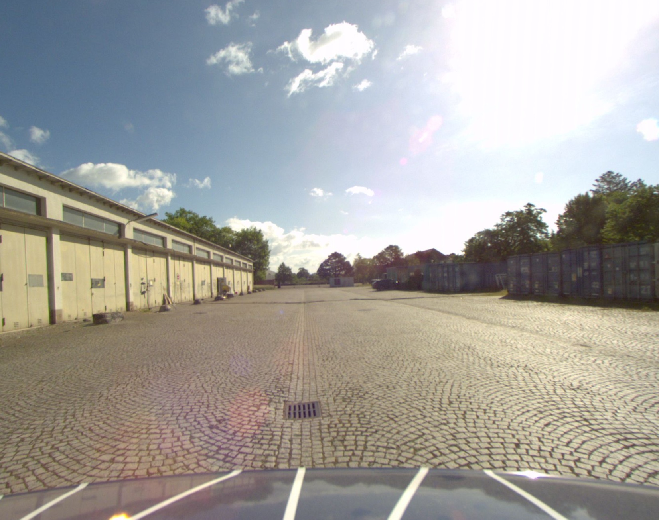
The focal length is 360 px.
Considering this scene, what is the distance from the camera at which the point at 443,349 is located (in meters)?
8.32

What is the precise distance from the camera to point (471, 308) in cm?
1770

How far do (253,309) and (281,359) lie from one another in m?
14.1

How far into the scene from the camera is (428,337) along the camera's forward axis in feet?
32.5

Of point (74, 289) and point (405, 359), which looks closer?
point (405, 359)

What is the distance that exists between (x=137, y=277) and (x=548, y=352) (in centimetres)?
2003

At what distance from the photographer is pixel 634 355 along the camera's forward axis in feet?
25.1

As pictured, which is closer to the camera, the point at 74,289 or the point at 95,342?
the point at 95,342

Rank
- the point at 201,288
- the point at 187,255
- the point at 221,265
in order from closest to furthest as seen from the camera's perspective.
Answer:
the point at 187,255
the point at 201,288
the point at 221,265

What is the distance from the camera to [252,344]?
372 inches

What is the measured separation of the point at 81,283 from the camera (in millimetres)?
14915

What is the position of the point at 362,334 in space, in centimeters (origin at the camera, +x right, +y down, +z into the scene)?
(93, 224, 1072)

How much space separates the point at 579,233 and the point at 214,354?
5772cm

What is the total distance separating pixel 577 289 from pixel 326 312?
1282 cm

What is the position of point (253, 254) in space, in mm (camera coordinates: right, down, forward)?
(-15350, -897, 70587)

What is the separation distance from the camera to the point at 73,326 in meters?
13.1

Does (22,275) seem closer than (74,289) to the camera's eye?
Yes

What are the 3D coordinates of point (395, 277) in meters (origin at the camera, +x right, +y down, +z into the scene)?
(9.44, 2.86, 54.81)

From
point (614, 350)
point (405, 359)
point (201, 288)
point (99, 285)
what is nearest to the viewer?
point (405, 359)

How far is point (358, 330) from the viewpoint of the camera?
11715mm

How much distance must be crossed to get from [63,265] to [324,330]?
36.1 feet

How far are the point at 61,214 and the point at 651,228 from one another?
45481 millimetres

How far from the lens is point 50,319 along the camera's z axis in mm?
12857
